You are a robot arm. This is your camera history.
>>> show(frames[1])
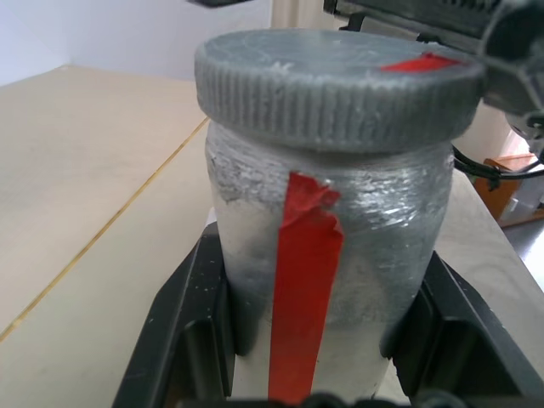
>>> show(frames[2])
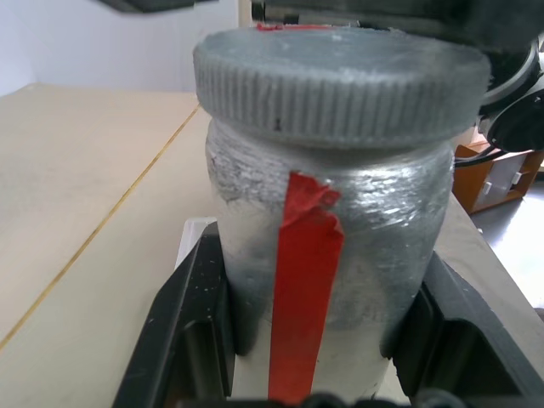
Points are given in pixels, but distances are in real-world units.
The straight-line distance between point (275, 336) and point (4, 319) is 10.0 inches.
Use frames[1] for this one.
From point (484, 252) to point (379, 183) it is 12.3 inches.
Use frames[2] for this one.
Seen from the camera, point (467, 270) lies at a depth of 11.3 inches.
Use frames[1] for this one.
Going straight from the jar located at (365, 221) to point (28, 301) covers 10.0 inches.
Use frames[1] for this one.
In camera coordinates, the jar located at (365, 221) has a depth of 2.1 inches.
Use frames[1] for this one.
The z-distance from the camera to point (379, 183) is 2.1 inches.
